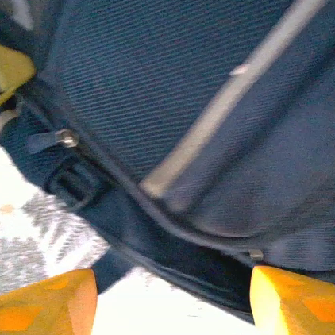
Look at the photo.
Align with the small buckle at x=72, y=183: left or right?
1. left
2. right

1

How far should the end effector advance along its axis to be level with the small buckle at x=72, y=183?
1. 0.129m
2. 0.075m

1

